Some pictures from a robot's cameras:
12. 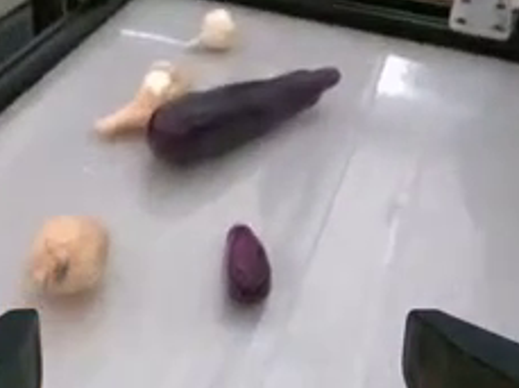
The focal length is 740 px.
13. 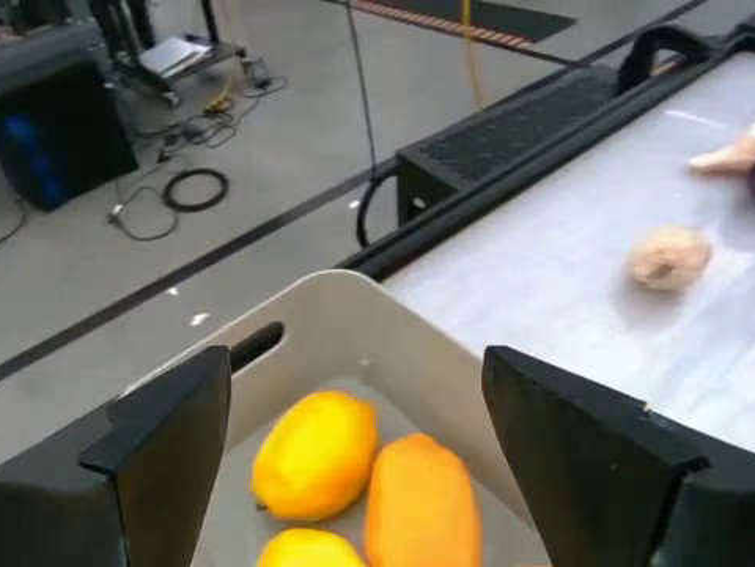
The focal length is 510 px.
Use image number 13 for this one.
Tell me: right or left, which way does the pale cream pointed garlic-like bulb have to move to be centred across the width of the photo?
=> left
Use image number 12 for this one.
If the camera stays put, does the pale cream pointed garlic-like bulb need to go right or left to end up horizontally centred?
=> right
